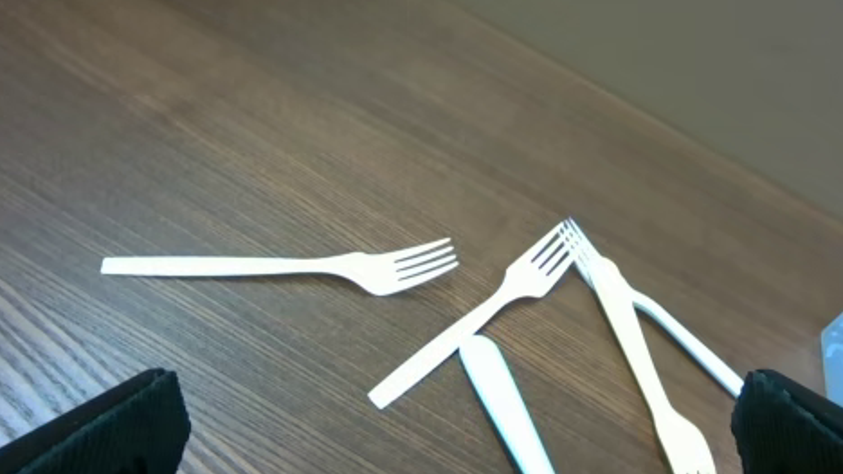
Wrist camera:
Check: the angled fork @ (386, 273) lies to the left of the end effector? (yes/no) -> yes
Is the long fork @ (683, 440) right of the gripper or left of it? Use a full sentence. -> For alignment with the long fork @ (683, 440), the direction of travel is right.
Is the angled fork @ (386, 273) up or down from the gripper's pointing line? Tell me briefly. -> The gripper should go down.
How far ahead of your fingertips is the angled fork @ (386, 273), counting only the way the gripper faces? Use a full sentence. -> The gripper's remaining advance to be level with the angled fork @ (386, 273) is 0.195 m.
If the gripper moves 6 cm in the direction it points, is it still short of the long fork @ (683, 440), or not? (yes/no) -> yes
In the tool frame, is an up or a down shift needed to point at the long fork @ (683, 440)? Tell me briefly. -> It's down.
